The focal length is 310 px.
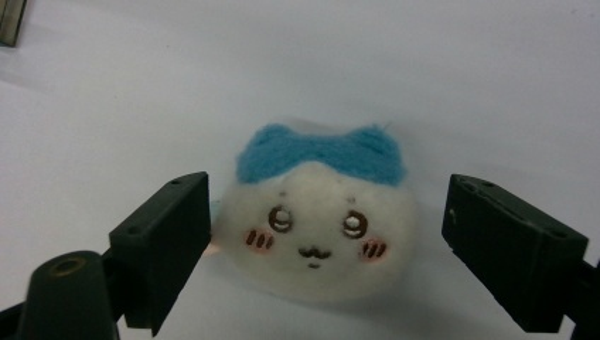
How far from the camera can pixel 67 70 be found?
0.13m

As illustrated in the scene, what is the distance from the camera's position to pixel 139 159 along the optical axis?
123 millimetres

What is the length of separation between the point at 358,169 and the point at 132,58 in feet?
0.34

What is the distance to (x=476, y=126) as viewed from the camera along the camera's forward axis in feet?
0.38

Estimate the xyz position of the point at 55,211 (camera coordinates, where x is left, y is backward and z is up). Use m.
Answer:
(0.099, -0.125, -0.017)

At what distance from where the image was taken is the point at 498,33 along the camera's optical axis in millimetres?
117

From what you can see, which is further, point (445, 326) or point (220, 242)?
point (445, 326)

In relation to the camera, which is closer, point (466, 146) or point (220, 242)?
point (220, 242)

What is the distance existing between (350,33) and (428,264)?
0.308 ft

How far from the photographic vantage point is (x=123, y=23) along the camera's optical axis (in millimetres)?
125

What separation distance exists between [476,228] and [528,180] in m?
0.06

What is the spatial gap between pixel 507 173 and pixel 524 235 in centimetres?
6.4

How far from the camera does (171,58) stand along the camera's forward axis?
0.405 feet

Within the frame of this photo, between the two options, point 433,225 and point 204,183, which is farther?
point 433,225

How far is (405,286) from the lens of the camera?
116 millimetres

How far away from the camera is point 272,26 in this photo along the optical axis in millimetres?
122

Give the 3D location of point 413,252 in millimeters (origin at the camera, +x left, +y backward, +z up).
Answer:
(-43, -116, -32)

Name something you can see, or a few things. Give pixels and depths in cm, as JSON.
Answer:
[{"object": "blue tuft", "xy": [321, 149], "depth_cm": 8.8}]
